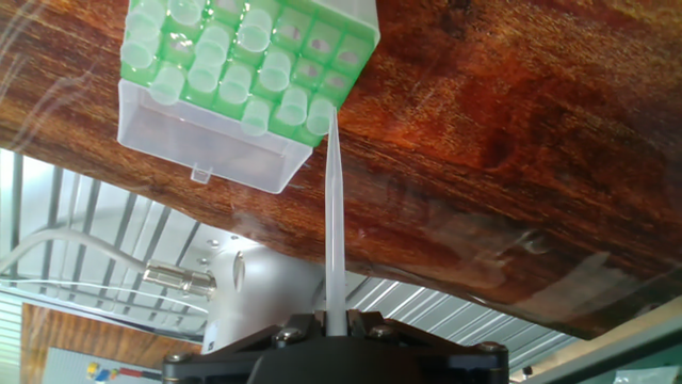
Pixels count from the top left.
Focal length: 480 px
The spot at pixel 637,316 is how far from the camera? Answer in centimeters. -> About 72.5 centimeters.
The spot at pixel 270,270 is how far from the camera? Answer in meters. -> About 0.594 meters.
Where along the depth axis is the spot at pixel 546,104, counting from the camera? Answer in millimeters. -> About 446 millimeters.
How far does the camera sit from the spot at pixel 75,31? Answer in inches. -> About 16.0 inches.
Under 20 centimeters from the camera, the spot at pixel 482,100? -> Nope.
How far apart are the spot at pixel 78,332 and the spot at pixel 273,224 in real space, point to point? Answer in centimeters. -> About 68.7 centimeters.
